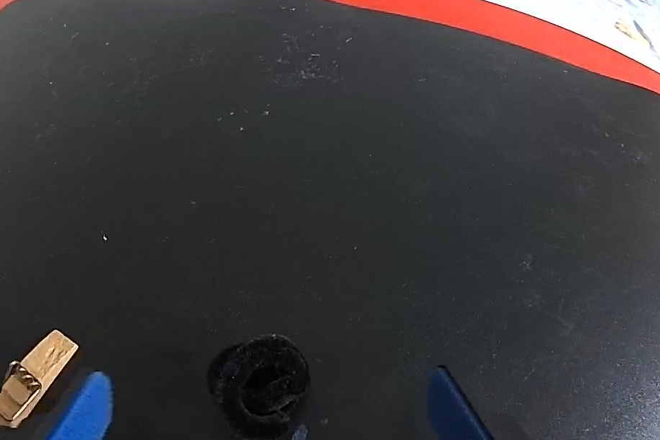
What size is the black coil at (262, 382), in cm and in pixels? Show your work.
True size ≈ 2.6 cm
Edge pixels: (240, 343), (288, 427)
Size in the image = √((288 − 240)² + (427 − 343)²) = 97 px
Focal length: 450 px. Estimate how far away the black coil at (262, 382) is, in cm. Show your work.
Depth = focal length × true size / size in the image = 450 × 2.6 / 97 = 12.1 cm
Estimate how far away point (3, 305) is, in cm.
15.1
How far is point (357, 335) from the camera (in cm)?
13.9
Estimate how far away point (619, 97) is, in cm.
22.0
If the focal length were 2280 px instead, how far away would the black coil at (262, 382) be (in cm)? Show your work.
Depth = focal length × true size / size in the image = 2280 × 2.6 / 97 = 61.1 cm
